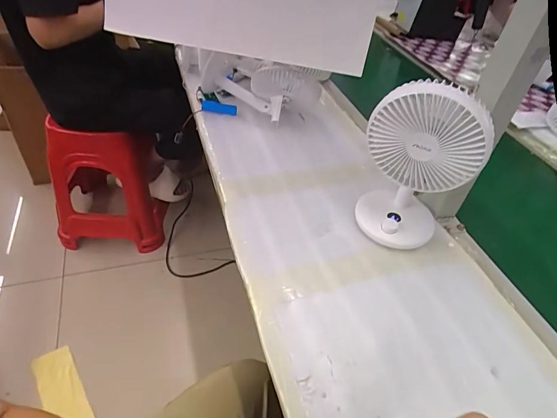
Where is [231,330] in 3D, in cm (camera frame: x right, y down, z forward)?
(-16.8, 43.5, 136.7)

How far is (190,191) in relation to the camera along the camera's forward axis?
155.0 cm

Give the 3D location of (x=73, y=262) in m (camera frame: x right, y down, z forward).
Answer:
(-0.813, 0.212, 1.519)

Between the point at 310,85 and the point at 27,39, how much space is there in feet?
2.719

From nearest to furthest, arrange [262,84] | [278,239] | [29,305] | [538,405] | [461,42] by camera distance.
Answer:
[538,405], [278,239], [262,84], [461,42], [29,305]

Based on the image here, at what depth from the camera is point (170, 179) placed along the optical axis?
1572 millimetres

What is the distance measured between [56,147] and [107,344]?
72.3 cm

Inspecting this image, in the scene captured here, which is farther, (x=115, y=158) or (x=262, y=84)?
(x=115, y=158)

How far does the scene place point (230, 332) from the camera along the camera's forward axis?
136.6cm

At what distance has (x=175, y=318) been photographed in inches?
55.49

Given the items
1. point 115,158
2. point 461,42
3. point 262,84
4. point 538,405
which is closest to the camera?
point 538,405

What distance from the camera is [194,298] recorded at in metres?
1.421

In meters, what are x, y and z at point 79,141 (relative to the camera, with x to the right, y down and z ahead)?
(-0.648, -0.222, 1.251)

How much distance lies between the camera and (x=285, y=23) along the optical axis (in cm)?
53.8

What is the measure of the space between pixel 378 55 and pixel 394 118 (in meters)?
0.801

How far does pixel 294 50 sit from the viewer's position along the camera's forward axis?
685mm

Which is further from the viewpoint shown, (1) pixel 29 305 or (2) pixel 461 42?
(1) pixel 29 305

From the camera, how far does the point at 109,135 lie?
1.220m

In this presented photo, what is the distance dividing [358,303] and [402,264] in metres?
0.095

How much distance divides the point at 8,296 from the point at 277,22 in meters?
1.471

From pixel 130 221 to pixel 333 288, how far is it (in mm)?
1173

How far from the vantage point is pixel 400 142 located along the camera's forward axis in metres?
0.429

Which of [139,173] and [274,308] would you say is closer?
[274,308]
